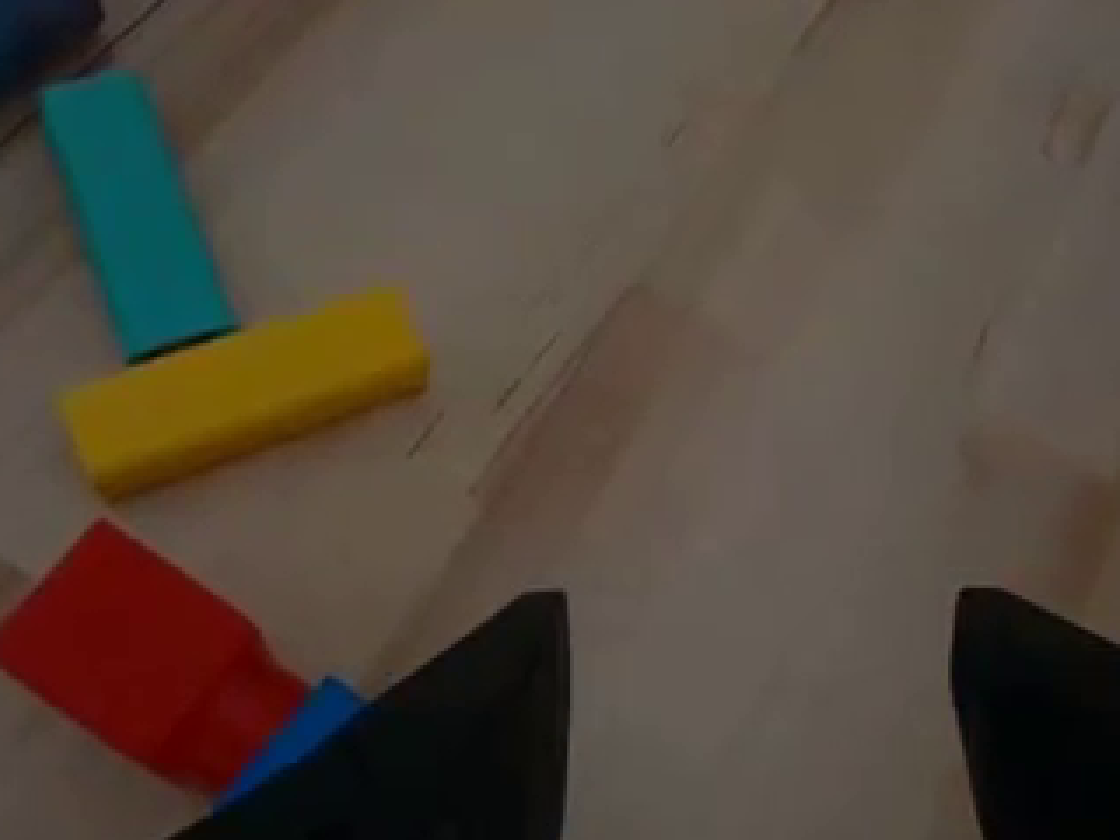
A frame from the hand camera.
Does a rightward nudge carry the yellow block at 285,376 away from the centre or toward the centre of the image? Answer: toward the centre
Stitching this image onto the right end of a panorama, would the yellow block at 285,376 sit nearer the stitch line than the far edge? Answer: yes
